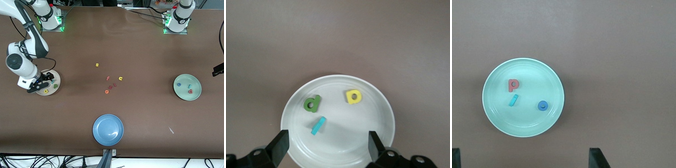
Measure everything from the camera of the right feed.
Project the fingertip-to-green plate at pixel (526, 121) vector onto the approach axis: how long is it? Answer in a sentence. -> Moving straight along its axis, the tool tip reaches the level of the green plate at pixel (526, 121) after 0.382 m.
